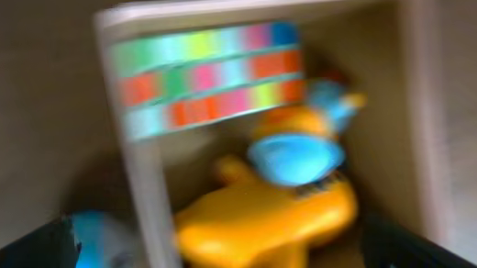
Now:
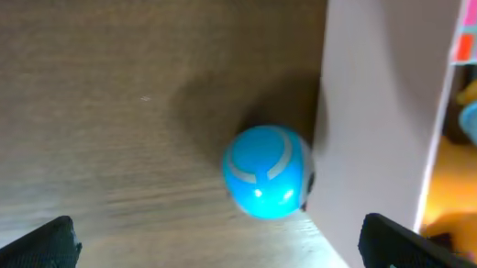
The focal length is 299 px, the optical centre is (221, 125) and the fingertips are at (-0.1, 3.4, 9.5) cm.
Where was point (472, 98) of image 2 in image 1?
[252, 140]
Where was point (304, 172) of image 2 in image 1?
[97, 257]
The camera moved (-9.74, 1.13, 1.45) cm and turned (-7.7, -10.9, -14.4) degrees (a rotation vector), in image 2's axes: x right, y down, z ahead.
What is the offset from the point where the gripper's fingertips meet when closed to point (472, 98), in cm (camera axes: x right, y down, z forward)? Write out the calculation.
In image 1: (252, 140)
Lens distortion: small
With the camera's turn undone = (252, 140) rotated by (7.7, 10.9, 14.4) degrees = (311, 115)
Disparity in x = 311 − 472 = -161 px
Pixels from centre = 311 − 221 = 90 px
Depth = (focal length × move right − pixels from centre × move ahead) / disparity = (299 × (-9.74) − 90 × 1.45) / (-161) = (-2912.26 − 130.5) / (-161) = -3042.76 / (-161) = 18.9 cm
Right of the camera ≈ 16.1 cm
Down from the camera ≈ -1.7 cm
Offset = (right, down, depth) − fingertips = (16.1, -1.7, 18.9) − (-0.1, 3.4, 9.5) = (16.2, -5.1, 9.4) cm
Between the fingers? no
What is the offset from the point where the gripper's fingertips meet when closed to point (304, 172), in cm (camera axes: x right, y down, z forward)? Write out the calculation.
In image 1: (97, 257)
Lens distortion: small
With the camera's turn undone = (97, 257) rotated by (7.7, 10.9, 14.4) degrees = (142, 181)
Disparity in x = 142 − 304 = -162 px
Pixels from centre = 142 − 221 = -79 px
Depth = (focal length × move right − pixels from centre × move ahead) / disparity = (299 × (-9.74) − (-79) × 1.45) / (-162) = (-2912.26 − (-114.55)) / (-162) = -2797.71 / (-162) = 17.3 cm
Right of the camera = (x − centre x) × depth / focal length = (304 − 221) × 17.3 / 299 = 4.8 cm
Down from the camera = (y − centre y) × depth / focal length = (172 − 125) × 17.3 / 299 = 2.7 cm
Offset = (right, down, depth) − fingertips = (4.8, 2.7, 17.3) − (-0.1, 3.4, 9.5) = (4.9, -0.7, 7.8) cm
Between the fingers? no
